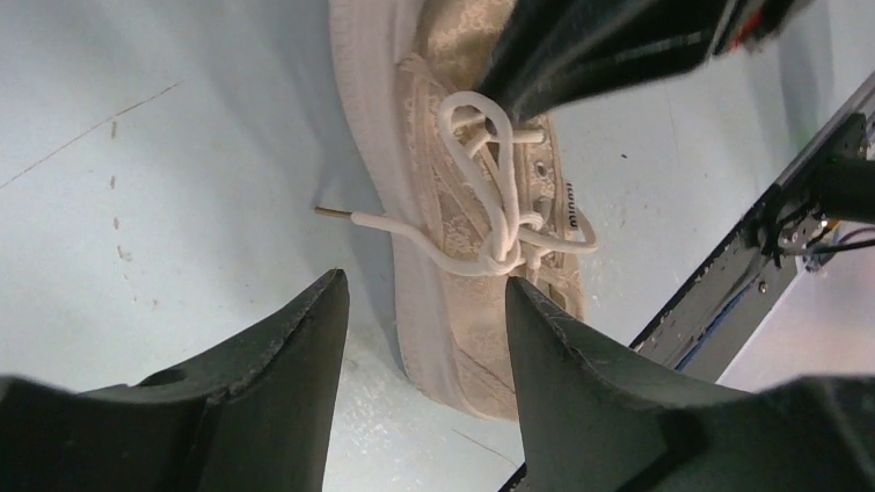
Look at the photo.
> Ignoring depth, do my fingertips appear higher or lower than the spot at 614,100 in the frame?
Lower.
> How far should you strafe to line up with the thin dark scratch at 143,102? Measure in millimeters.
106 millimeters to the left.
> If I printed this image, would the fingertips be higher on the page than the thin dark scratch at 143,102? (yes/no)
No.
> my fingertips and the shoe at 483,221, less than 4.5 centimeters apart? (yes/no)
No.
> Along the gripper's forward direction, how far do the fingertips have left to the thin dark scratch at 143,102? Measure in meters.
0.074 meters.
